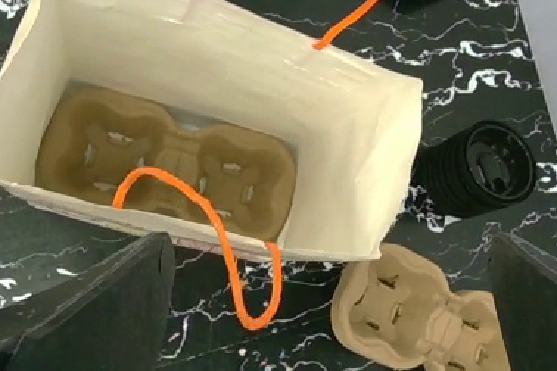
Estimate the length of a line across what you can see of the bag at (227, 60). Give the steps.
Physical size: about 21.1 cm
Endpoints: (31, 1), (420, 120)
Size in pixels = sqrt((420 - 31)^2 + (120 - 1)^2) = 407 px
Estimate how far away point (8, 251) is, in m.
0.483
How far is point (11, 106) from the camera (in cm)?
29.9
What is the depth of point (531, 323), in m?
0.120
